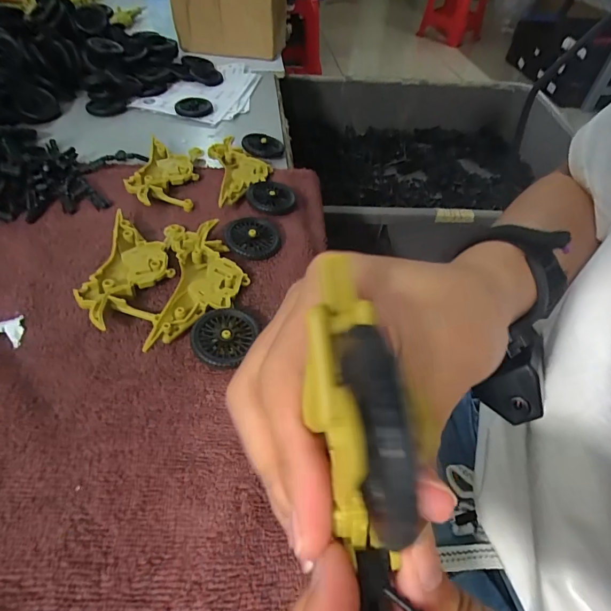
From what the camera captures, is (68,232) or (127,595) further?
(68,232)

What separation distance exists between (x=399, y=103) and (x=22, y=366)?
0.673 meters

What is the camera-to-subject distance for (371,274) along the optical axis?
12.6cm

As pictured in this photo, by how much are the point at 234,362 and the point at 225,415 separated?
0.091 feet

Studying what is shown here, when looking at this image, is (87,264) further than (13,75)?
No

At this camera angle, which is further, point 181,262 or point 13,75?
point 13,75

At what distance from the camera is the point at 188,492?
171mm

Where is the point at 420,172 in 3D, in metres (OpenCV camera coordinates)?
(0.192, -0.222, 0.653)

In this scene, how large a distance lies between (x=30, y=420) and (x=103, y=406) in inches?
1.24

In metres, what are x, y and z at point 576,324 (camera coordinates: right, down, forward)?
(0.146, 0.011, 0.211)

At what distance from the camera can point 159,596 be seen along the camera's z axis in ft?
0.484

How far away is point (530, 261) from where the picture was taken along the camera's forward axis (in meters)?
0.198

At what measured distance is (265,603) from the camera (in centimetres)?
14.7

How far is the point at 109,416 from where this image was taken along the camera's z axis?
0.193m

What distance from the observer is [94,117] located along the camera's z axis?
41.3 cm

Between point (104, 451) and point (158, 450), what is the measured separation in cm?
2.5

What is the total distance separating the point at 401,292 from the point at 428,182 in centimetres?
57.4

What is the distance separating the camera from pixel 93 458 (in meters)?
0.180

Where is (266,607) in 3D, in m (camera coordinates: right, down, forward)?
(-0.015, 0.112, 0.146)

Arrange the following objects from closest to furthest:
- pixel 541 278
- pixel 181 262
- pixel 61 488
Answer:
pixel 61 488, pixel 541 278, pixel 181 262

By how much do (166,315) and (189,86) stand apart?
1.197 ft

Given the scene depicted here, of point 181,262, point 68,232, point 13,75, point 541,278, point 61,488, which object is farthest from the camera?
point 13,75

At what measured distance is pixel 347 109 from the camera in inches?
26.89
